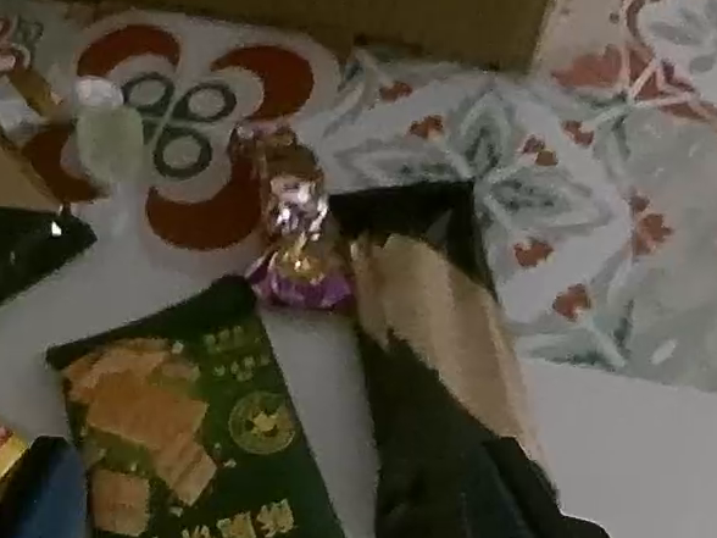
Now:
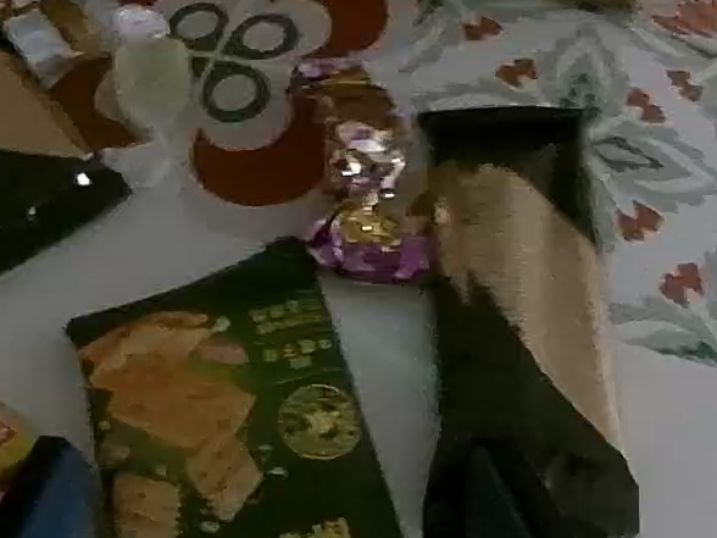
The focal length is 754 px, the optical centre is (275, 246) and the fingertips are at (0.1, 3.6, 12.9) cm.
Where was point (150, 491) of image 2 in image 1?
[124, 483]
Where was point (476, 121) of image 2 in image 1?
[384, 195]
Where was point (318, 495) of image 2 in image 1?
[264, 482]
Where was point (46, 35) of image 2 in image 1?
[16, 103]
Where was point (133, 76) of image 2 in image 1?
[94, 139]
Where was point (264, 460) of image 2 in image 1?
[218, 455]
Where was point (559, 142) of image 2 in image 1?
[457, 207]
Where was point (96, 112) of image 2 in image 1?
[63, 171]
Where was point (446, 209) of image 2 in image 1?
[363, 259]
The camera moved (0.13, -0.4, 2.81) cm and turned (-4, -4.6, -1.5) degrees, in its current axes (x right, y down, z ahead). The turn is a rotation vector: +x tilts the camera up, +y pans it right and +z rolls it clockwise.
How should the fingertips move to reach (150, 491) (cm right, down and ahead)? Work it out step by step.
Same point in image 1: (124, 483)
Lens distortion: small
Without the rotation = (124, 483) rotated by (4, 4.6, 1.5) degrees = (183, 421)
Parallax in y = 421 - 491 = -70 px
Pixels from centre = 421 - 246 = 175 px
Depth = (focal length * move down - pixels from centre * move ahead) / parallax = (754 * (-0.4) - 175 * 2.81) / (-70) = (-301.6 - 491.75) / (-70) = -793.35 / (-70) = 11.3 cm
Right of the camera ≈ -2.0 cm
Down from the camera ≈ 3.8 cm
From the fingertips = (right, down, depth) - fingertips = (-2.0, 3.8, 11.3) - (0.1, 3.6, 12.9) = (-2.1, 0.2, -1.6) cm
Would closing now pinch that exact spot? maybe
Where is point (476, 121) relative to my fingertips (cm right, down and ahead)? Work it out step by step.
Same point in image 1: (384, 195)
Lens distortion: too large to triangulate
Estimated depth ≈ 15.6 cm
Right of the camera ≈ 4.3 cm
Down from the camera ≈ -2.7 cm
From the fingertips = (right, down, depth) - fingertips = (4.3, -2.7, 15.6) - (0.1, 3.6, 12.9) = (4.2, -6.3, 2.7) cm
Would closing now pinch that exact spot? no
